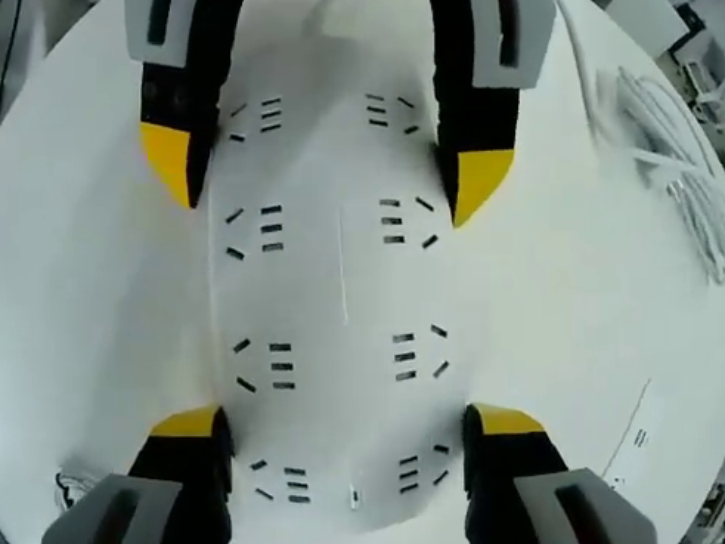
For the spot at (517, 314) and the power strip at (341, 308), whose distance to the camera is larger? The spot at (517, 314)
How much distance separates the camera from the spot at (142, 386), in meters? Around 0.112 m
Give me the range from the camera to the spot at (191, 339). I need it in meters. Around 0.117 m
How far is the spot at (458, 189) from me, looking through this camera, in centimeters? Around 10.6 cm
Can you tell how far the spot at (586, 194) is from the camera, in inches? Around 5.9 in
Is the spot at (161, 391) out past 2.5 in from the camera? Yes
